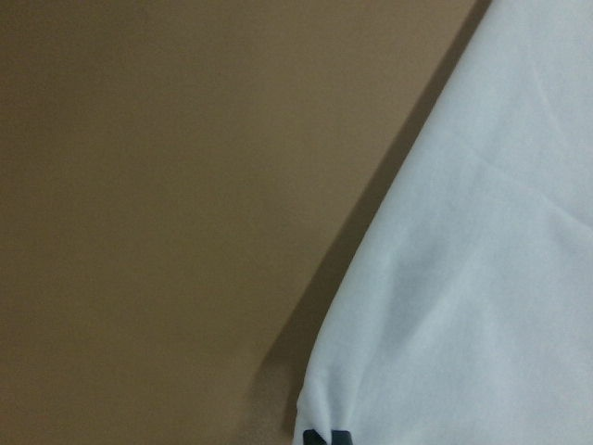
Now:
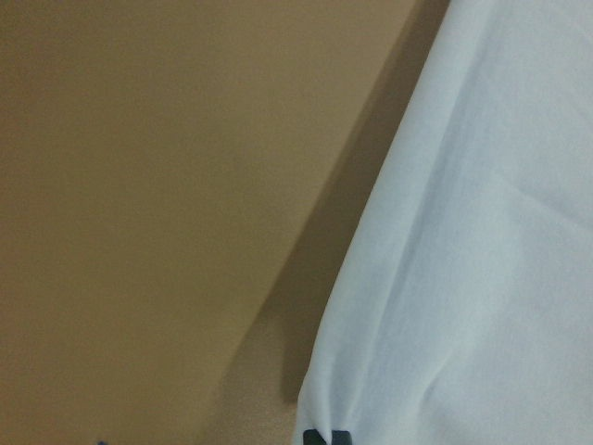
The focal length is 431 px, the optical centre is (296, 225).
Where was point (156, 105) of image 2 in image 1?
[183, 142]
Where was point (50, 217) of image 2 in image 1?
[68, 261]
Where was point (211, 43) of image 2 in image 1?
[243, 77]
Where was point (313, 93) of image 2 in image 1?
[351, 131]
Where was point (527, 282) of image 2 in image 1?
[580, 339]
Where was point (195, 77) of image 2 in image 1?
[225, 113]
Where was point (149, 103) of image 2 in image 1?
[176, 140]
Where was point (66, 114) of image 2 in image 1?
[88, 151]
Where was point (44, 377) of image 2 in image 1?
[55, 433]
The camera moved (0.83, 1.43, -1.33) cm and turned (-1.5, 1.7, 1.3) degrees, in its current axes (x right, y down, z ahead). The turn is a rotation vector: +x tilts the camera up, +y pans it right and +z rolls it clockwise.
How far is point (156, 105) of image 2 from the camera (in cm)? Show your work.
In image 1: (183, 142)
Lens distortion: small
With the camera's turn undone = (183, 142) rotated by (1.5, -1.7, -1.3) degrees = (167, 132)
Disparity in y = 132 - 105 = 27 px
Pixels from centre = 132 - 225 = -93 px
Depth = (focal length × move down - pixels from centre × move ahead) / disparity = (431 × 1.43 - (-93) × (-1.33)) / 27 = (616.33 - 123.69) / 27 = 492.64 / 27 = 18.2 cm
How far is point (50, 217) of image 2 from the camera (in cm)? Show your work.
In image 1: (68, 261)
Lens distortion: small
With the camera's turn undone = (68, 261) rotated by (1.5, -1.7, -1.3) degrees = (53, 256)
Disparity in y = 256 - 217 = 39 px
Pixels from centre = 256 - 225 = 31 px
Depth = (focal length × move down - pixels from centre × move ahead) / disparity = (431 × 1.43 - 31 × (-1.33)) / 39 = (616.33 - (-41.23)) / 39 = 657.56 / 39 = 16.9 cm
